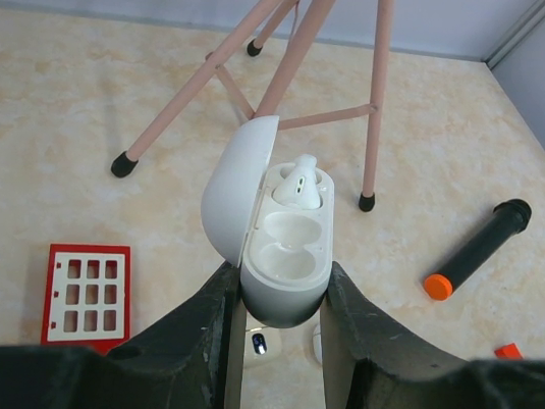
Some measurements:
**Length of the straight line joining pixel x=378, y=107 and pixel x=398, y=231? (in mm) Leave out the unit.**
190

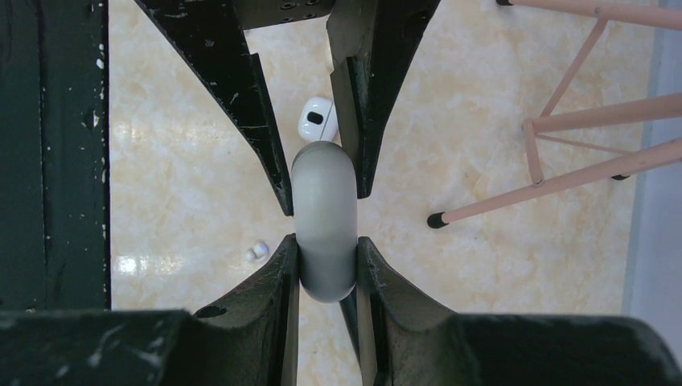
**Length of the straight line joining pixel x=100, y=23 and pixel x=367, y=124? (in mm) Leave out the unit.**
414

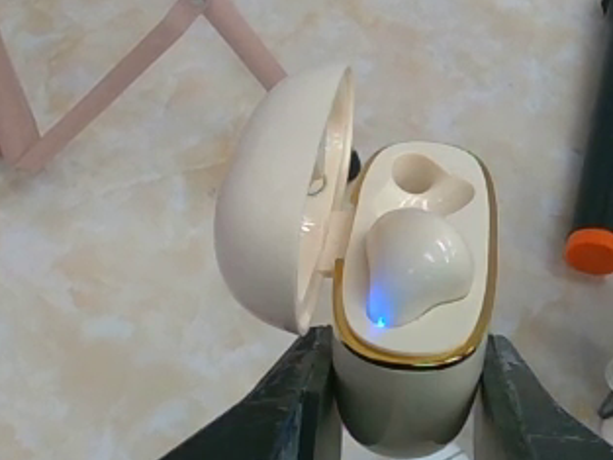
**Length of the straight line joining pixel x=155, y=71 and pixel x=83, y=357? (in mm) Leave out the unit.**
192

